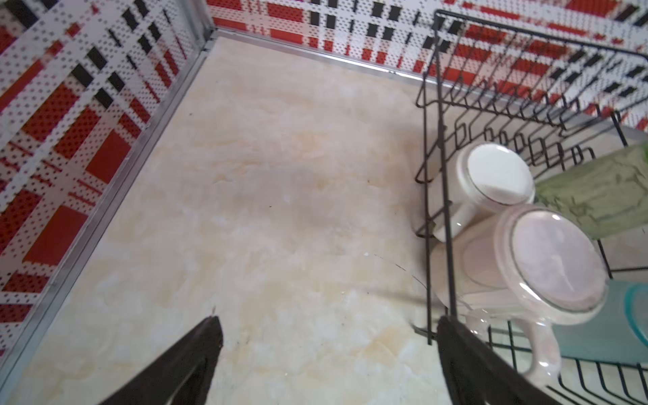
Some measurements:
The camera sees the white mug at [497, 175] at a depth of 9 in.
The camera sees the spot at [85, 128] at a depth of 12 in.
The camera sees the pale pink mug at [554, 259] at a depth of 7 in.
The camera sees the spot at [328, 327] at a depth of 10 in.
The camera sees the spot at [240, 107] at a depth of 14 in.
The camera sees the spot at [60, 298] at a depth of 10 in.
